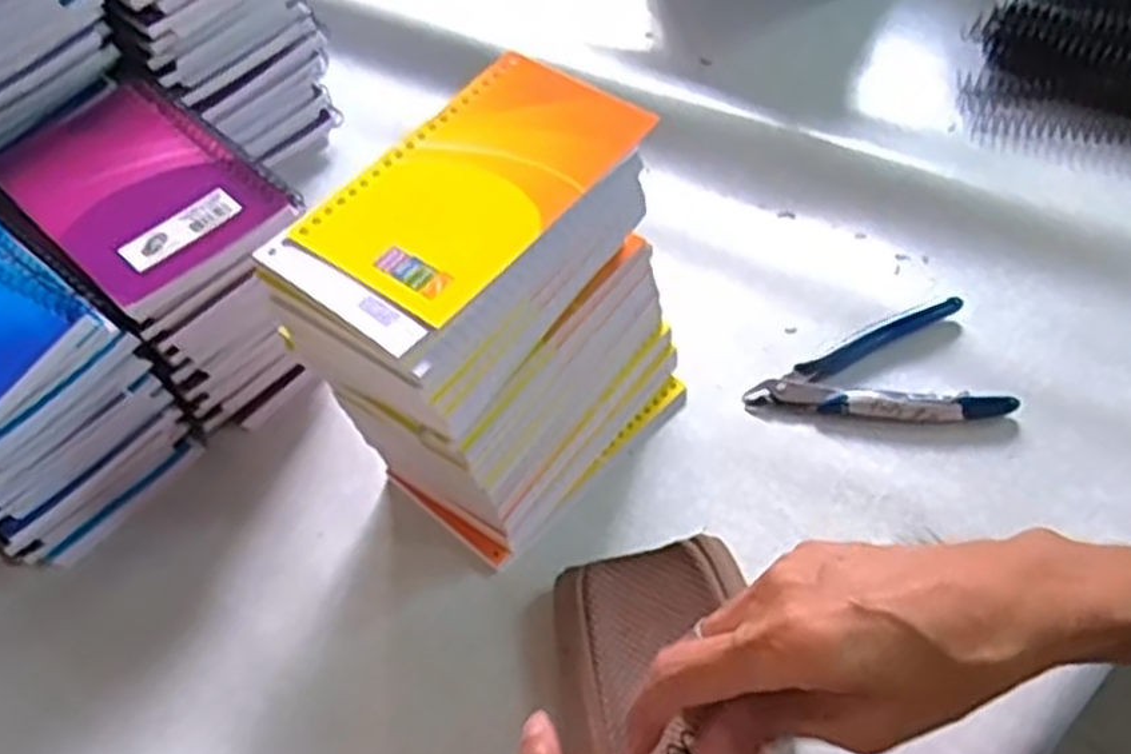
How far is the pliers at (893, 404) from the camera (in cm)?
48.8
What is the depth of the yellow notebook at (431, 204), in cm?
38.4
